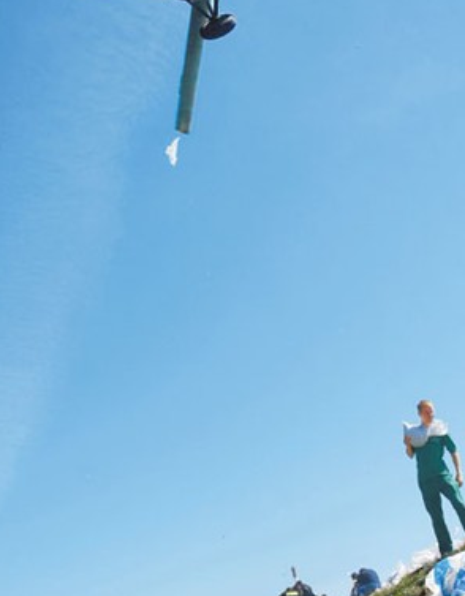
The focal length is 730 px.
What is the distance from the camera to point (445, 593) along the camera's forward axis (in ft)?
15.9

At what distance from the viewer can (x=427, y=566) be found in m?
7.26

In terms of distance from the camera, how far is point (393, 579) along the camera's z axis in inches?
339

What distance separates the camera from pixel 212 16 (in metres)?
7.42

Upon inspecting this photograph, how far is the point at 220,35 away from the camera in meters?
7.44
